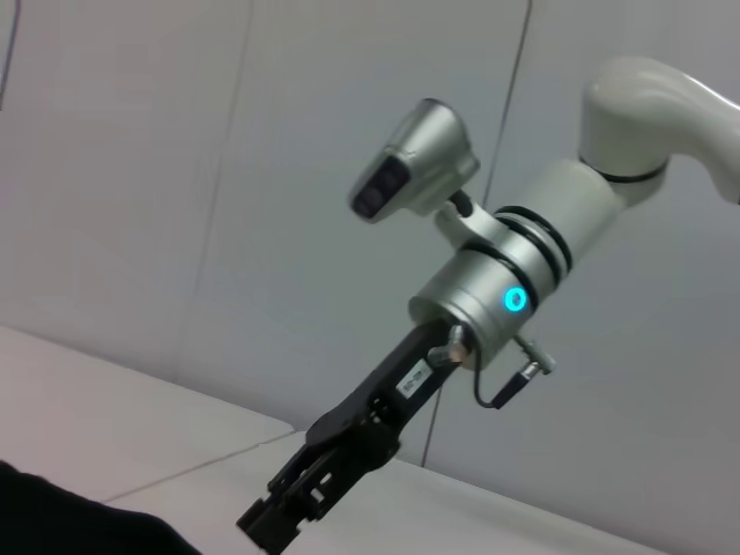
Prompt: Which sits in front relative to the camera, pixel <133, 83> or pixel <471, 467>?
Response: Pixel <471, 467>

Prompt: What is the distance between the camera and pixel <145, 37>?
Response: ~1033 mm

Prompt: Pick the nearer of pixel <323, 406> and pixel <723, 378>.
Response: Pixel <723, 378>

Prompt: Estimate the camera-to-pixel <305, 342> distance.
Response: ~960 mm

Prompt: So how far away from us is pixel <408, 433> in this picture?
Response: ~916 mm

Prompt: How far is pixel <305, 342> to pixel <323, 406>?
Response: ~89 mm

